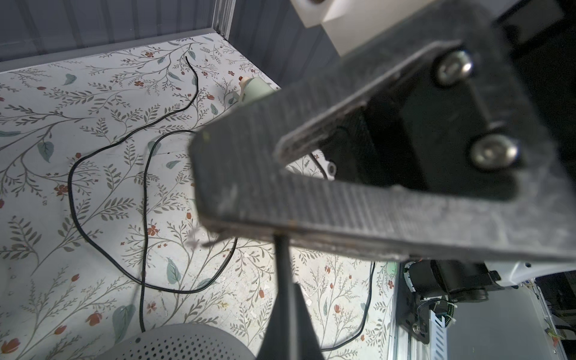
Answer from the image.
Prompt: Which is closer to where the photo was taken from, the point at (298, 270) or the point at (85, 334)? Return JSON.
Response: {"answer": "point at (85, 334)"}

Prompt: The point at (262, 59) is how far from the camera? Measure in m. Return JSON.
Response: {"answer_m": 0.644}

Prompt: Distance, the point at (225, 73) to the point at (298, 270)? Measure in m. Return JSON.
Response: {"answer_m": 0.464}

Prompt: Which is further into the scene, the point at (147, 177) or the point at (92, 249)? Return JSON.
Response: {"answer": "point at (147, 177)"}

